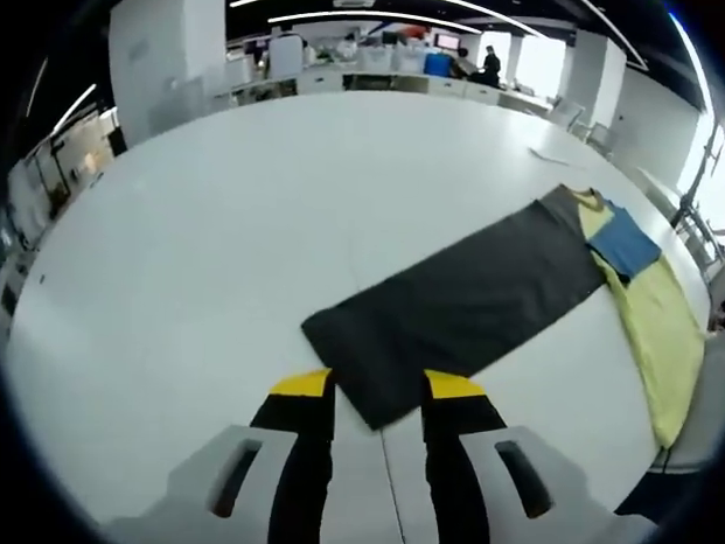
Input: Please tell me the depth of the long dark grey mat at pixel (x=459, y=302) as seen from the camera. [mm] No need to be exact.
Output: 176
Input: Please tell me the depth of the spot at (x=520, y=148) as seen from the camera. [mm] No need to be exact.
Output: 428
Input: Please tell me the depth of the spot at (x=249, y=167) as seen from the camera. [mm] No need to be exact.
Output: 325
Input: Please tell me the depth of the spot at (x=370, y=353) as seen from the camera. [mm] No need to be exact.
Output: 152
